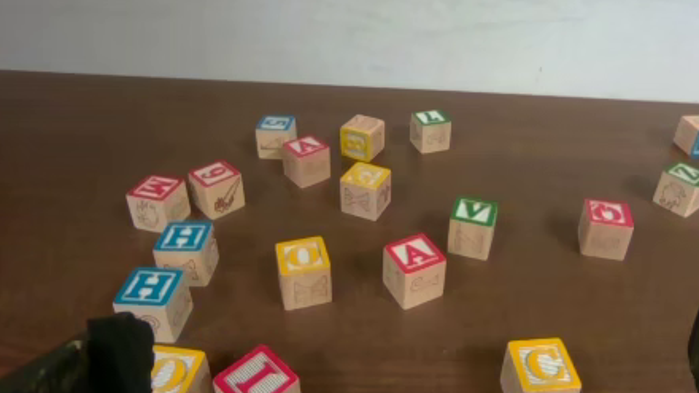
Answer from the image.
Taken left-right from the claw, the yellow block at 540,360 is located 0.070 m right.
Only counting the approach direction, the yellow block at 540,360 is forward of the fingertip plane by 0.119 m.
